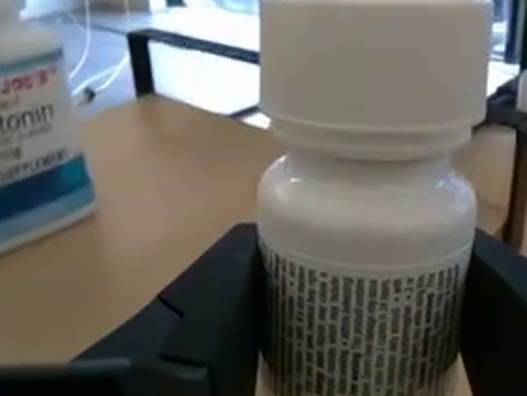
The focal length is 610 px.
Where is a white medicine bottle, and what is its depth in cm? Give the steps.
Location: (374, 220)
Opposite edges: (257, 216), (474, 220)
Size in the image = √((474 - 257)² + (220 - 216)²) = 217 px
Actual size ≈ 3.3 cm
Distance from the camera = focal length × actual size / size in the image = 610 × 3.3 / 217 = 9.3 cm
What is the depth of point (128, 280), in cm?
17.4
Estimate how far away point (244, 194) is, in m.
0.222
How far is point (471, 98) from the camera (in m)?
0.086
